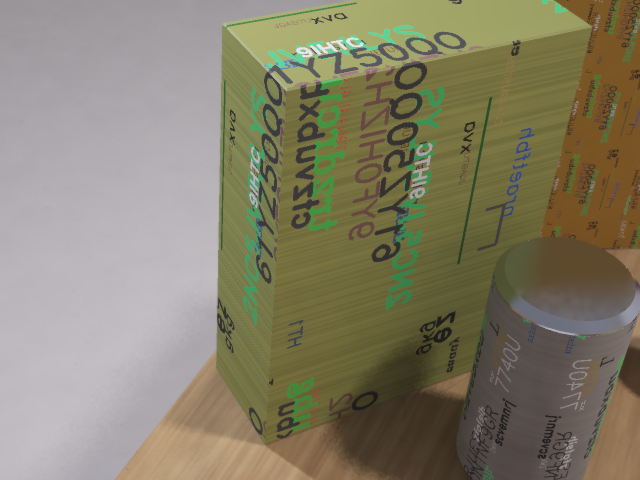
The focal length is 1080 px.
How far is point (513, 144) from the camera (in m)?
0.505
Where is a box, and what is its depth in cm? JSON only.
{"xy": [378, 191], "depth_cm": 47.9}
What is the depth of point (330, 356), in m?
0.531
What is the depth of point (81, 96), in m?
2.182
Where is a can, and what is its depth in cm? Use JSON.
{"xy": [546, 360], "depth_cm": 46.7}
